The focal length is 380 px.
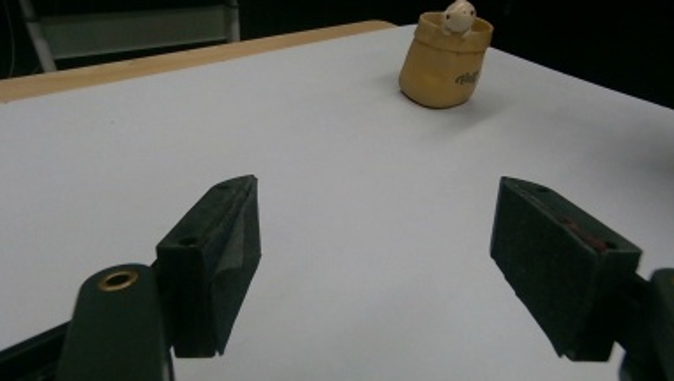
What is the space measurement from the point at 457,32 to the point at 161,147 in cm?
27.1

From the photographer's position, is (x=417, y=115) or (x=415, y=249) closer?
(x=415, y=249)

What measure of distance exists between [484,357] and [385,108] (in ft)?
0.848

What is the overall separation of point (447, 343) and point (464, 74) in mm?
273

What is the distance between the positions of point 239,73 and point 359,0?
1.081 meters

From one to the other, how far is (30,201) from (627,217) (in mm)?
407

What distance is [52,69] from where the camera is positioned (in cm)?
132.3

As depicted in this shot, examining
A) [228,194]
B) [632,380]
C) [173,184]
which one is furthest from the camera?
[173,184]

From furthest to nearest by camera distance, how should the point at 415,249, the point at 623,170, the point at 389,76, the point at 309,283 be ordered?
1. the point at 389,76
2. the point at 623,170
3. the point at 415,249
4. the point at 309,283

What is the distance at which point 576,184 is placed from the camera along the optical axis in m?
0.315

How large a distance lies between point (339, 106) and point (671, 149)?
1.105 feet

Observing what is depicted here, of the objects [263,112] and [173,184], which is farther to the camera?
[263,112]

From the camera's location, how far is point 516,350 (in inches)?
7.46

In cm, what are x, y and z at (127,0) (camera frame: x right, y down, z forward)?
(-76.6, -69.6, 137.8)

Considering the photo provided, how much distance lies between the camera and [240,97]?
0.367m

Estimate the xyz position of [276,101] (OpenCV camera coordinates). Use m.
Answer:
(-0.059, -0.087, 0.369)

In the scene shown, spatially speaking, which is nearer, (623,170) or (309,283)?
(309,283)

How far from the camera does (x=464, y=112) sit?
1.299 feet

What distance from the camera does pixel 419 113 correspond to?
382 millimetres

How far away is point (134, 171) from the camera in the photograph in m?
0.261

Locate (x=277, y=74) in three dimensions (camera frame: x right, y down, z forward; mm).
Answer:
(-65, -128, 421)

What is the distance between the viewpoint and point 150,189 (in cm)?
24.9

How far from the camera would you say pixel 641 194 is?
0.313 m
